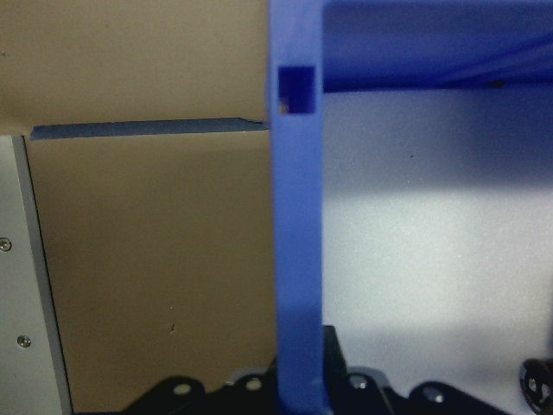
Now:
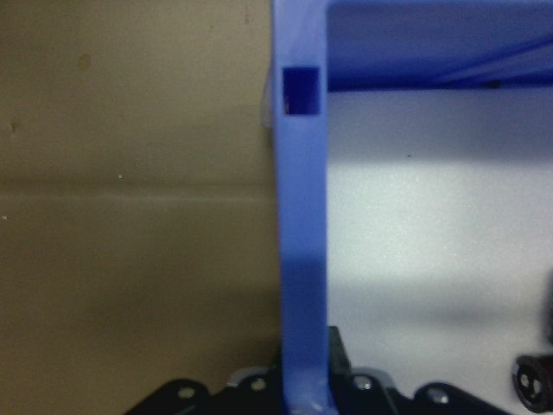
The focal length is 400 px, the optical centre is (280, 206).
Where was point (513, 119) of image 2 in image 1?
out of view
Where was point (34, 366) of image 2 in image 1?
out of view
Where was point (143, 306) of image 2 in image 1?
out of view
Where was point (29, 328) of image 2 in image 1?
out of view
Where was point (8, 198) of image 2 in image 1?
out of view
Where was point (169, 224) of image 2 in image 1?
out of view
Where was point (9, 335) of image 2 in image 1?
out of view
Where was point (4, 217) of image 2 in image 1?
out of view
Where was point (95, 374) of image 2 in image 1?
out of view
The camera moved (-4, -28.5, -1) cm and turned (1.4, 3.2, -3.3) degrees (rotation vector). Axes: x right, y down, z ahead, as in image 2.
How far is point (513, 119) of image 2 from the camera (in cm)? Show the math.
In image 1: out of view, so can't triangulate
Depth ≈ 22.7 cm
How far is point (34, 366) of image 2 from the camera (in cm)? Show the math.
In image 1: out of view, so can't triangulate
Depth ≈ 26.6 cm
